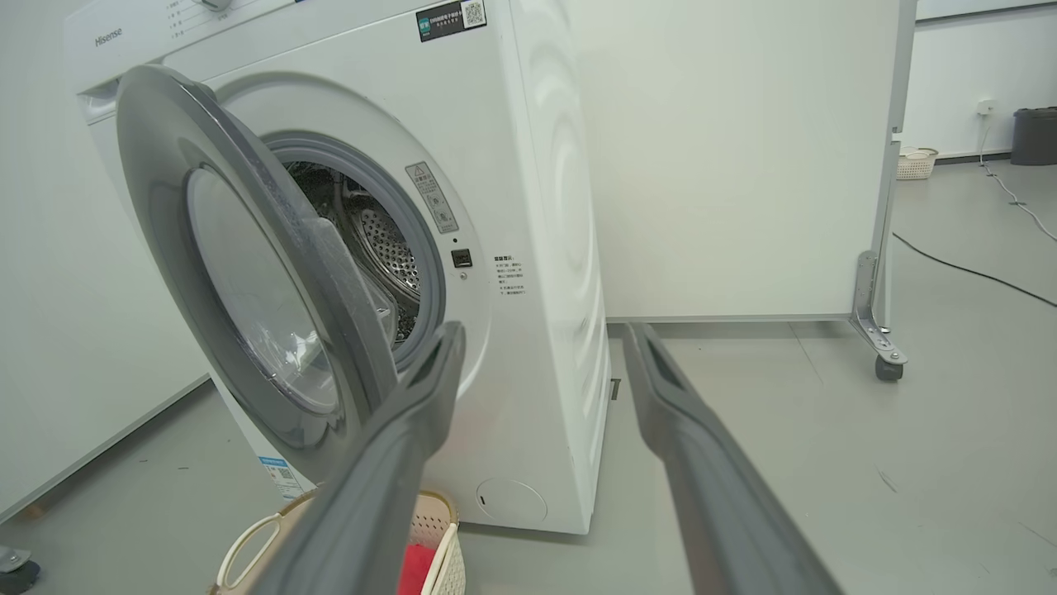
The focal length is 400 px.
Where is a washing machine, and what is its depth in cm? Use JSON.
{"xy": [339, 137], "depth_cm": 38.8}
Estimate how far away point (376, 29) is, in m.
0.336
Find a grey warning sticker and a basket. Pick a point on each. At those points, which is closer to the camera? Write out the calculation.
Grey warning sticker: pixel (416, 170), depth ~ 39.0 cm
Basket: pixel (434, 521), depth ~ 52.7 cm
Comparison: 39.0 < 52.7
Closer to the camera: grey warning sticker
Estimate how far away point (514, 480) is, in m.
0.529
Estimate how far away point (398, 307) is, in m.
0.484
